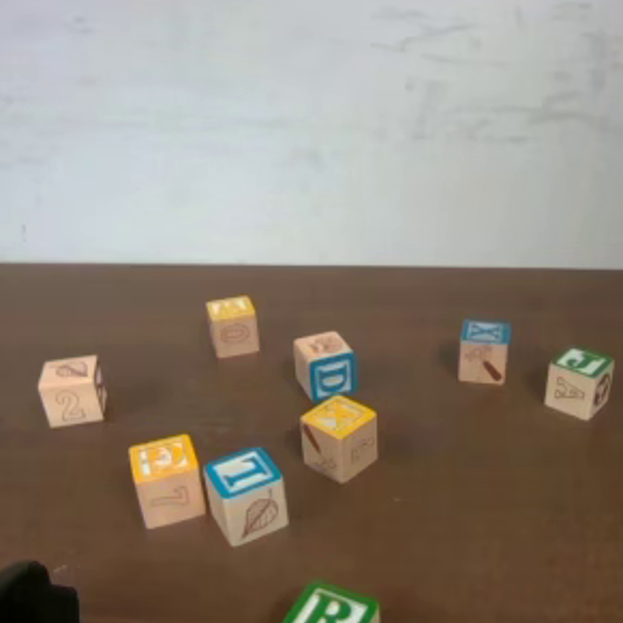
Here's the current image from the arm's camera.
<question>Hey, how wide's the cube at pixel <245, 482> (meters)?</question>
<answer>0.036</answer>
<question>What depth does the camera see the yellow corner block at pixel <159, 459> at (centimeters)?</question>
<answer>34.2</answer>
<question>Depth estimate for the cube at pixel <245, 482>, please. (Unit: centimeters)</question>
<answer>32.8</answer>
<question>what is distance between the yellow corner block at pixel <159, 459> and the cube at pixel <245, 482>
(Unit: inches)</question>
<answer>1.9</answer>
